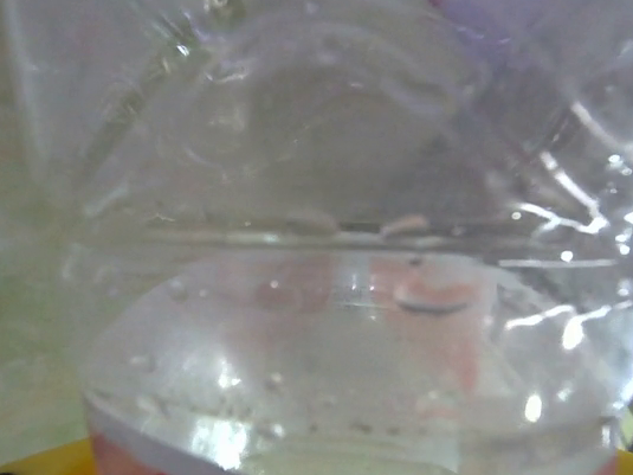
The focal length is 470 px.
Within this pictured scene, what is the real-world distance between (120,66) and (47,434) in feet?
0.808

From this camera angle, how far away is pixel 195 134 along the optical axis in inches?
13.33

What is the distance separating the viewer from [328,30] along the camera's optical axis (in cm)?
33.0

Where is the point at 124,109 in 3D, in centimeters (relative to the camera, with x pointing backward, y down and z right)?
(-33.4, -9.0, -13.5)

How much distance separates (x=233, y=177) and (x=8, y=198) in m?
0.137

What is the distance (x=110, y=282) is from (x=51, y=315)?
0.041m

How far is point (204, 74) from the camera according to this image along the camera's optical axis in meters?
0.338

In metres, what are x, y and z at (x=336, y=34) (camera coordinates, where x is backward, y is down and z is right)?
(-0.329, -0.141, 0.014)

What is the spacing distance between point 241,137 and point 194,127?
3.4 cm

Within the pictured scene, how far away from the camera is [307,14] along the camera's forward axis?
33.2cm

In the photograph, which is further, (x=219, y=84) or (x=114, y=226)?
(x=219, y=84)

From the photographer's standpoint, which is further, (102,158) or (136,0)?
(136,0)

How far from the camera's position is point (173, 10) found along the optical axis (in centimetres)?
34.4

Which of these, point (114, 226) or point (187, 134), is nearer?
point (114, 226)

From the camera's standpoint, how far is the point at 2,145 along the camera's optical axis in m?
0.288

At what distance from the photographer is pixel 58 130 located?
31.4cm

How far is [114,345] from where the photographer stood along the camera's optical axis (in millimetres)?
274

